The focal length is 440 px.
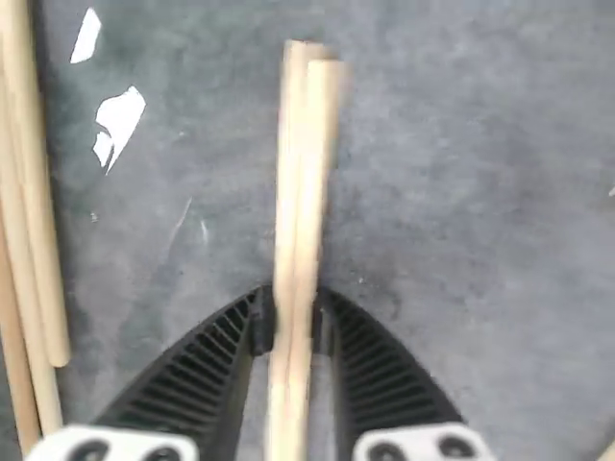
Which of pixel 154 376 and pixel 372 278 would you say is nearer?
pixel 154 376

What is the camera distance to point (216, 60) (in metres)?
0.100

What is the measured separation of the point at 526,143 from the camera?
0.106 metres

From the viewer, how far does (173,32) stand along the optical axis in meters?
0.098

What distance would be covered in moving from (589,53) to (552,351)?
0.082m

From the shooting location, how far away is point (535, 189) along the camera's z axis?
0.110 meters

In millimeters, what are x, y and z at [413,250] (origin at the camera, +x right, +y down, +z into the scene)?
(30, 7, 117)

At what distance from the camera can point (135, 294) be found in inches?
4.81

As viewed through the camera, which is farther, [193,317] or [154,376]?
[193,317]

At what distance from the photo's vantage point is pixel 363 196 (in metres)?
0.111

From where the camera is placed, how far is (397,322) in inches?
4.92

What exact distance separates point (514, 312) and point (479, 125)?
0.055 metres

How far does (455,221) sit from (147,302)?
87 mm

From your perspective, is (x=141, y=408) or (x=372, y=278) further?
(x=372, y=278)

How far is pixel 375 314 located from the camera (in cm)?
12.4

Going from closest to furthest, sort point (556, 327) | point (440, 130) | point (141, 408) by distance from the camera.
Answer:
point (141, 408) → point (440, 130) → point (556, 327)

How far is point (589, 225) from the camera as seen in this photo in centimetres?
11.4

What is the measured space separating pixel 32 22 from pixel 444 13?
9.1cm

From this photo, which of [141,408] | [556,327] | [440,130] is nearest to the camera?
[141,408]

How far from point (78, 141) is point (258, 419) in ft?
0.307

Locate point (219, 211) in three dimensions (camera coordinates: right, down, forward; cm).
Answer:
(-2.1, -0.4, 11.3)

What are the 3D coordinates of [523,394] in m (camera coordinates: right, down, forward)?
(0.068, 0.052, 0.134)

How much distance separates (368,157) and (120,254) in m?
0.071
